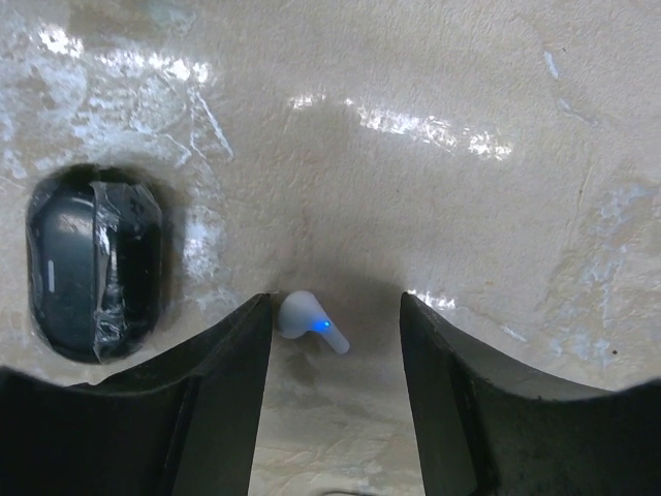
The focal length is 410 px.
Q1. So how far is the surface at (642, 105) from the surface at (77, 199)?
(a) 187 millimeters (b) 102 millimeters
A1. (a)

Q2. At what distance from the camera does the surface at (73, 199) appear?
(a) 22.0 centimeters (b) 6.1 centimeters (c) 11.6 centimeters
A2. (c)

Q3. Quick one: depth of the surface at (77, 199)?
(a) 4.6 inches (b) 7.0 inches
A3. (a)

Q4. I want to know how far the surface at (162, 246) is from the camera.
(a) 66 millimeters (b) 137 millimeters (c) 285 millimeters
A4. (b)

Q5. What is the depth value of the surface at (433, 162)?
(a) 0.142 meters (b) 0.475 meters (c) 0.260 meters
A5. (a)

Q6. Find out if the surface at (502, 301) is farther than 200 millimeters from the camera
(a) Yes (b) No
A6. (b)

